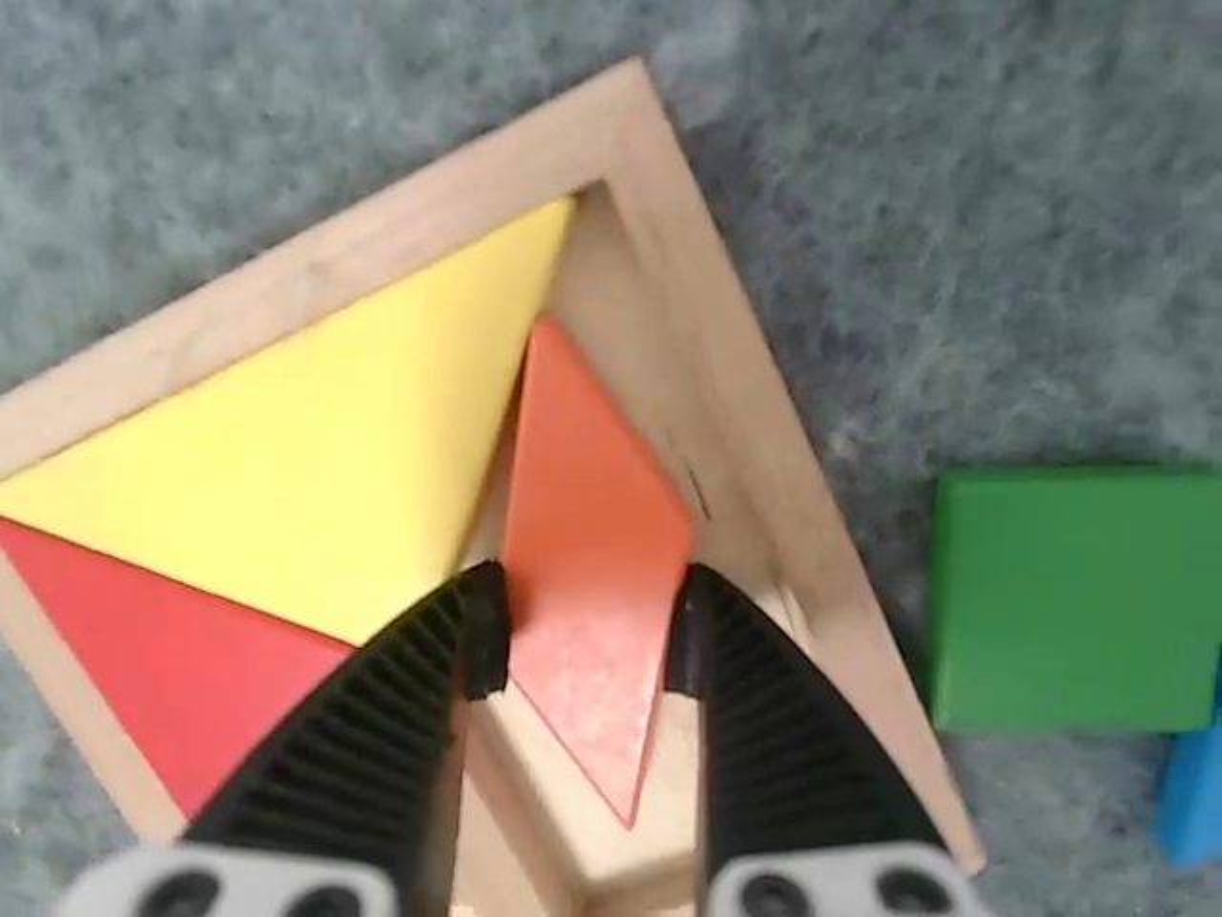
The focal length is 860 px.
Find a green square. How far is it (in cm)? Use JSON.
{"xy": [1070, 600], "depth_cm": 11.1}
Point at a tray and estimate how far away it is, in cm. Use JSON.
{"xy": [743, 438], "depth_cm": 11.1}
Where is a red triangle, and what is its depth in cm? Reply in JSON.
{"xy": [172, 660], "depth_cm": 12.8}
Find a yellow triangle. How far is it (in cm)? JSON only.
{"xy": [327, 478], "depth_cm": 11.8}
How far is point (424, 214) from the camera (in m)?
0.107
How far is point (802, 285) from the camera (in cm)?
11.3
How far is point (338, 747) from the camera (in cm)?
8.7
